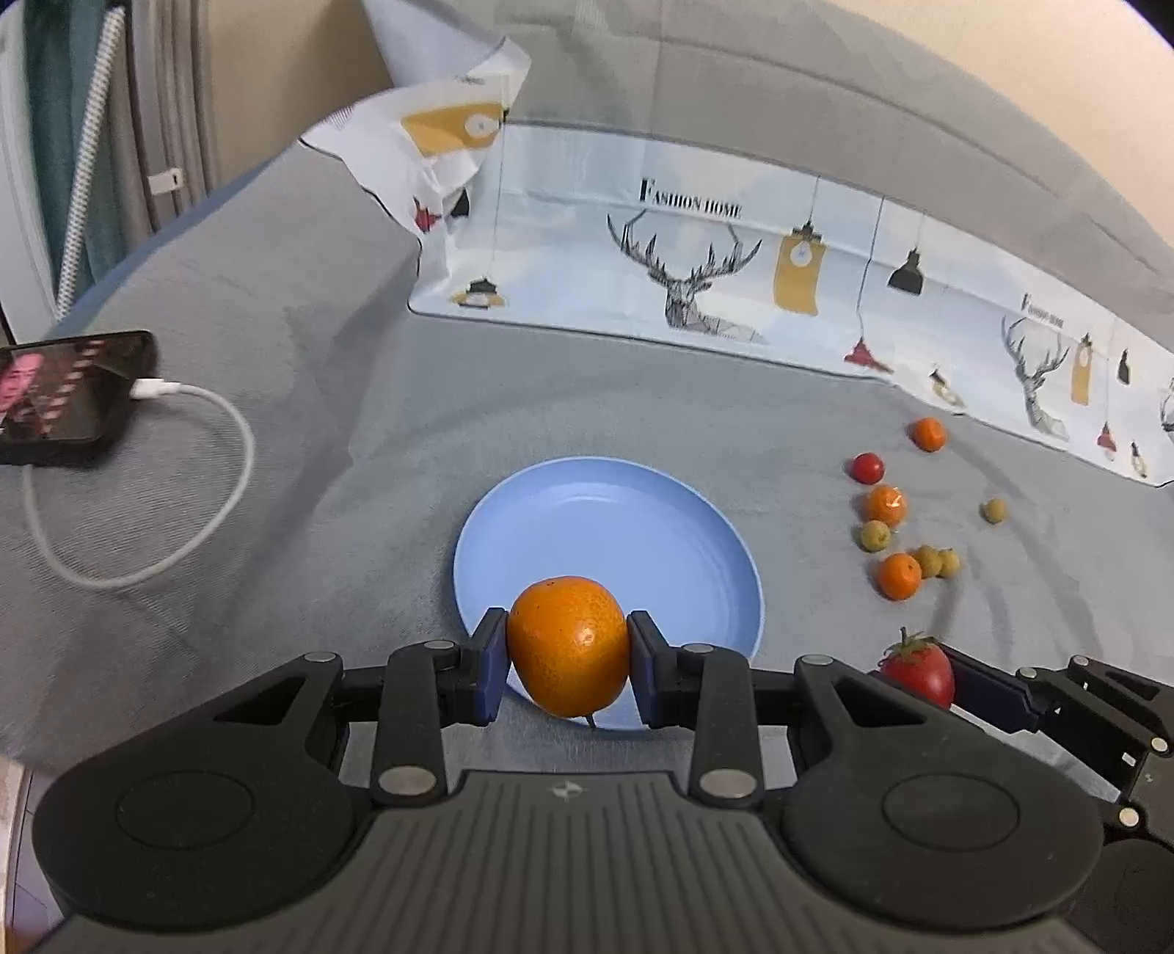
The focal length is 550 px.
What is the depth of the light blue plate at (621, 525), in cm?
36.4
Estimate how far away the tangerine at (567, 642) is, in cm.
14.0
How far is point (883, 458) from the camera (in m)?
0.497
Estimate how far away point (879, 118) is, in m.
0.481
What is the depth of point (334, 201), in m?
0.362
